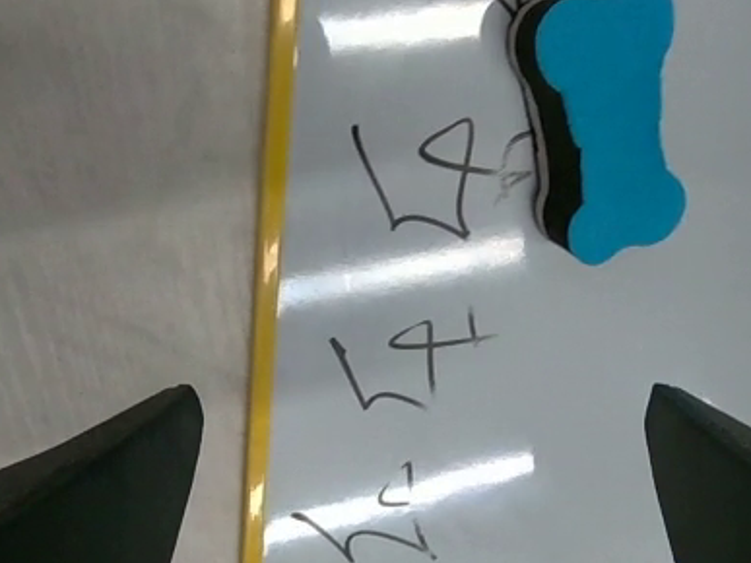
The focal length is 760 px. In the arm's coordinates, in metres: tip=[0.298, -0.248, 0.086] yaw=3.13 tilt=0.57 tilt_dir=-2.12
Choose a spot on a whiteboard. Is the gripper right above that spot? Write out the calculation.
Whiteboard: pixel (678, 364)
Spot straight below the gripper: (342, 275)
Offset right in the image ~ 0.118 m
Offset up in the image ~ -0.047 m
Image right, in the arm's axes = (cos(yaw), sin(yaw)) = (cos(3.13), sin(3.13)) = (-1.000, 0.012)
Image up, in the arm's axes = (-sin(yaw), cos(yaw)) = (-0.012, -1.000)
Move = offset right * image right + offset up * image up = 0.118 * (-1.000, 0.012) + (-0.047) * (-0.012, -1.000) = (-0.117, 0.048) m
Goal = tip + move = (0.298, -0.248) + (-0.117, 0.048) = (0.181, -0.200) m
Length of the move = sqrt((-0.117)**2 + 0.048**2) = 0.126 m
Lined up (within 0.02 m)? 0.126 >= 0.02, so no
